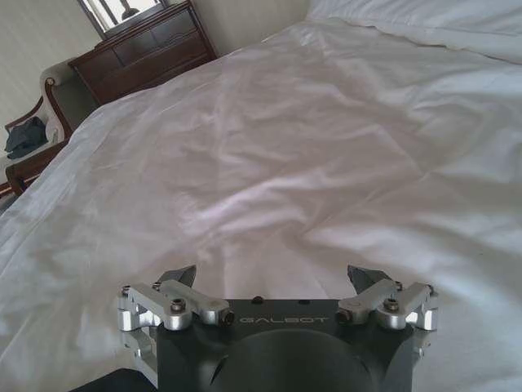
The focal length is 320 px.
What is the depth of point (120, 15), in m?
2.867
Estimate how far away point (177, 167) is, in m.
0.607
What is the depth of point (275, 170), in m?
0.472
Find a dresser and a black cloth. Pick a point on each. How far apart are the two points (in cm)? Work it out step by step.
Dresser: pixel (165, 45), depth ≈ 267.2 cm
Black cloth: pixel (26, 138), depth ≈ 285.2 cm
Offset in the image plane ≈ 150.6 cm
Depth offset = 285.2 - 267.2 = 18.0 cm
Total distance = sqrt(offset in the image plane^2 + depth offset^2) = sqrt(150.6^2 + 18.0^2) = 151.7 cm
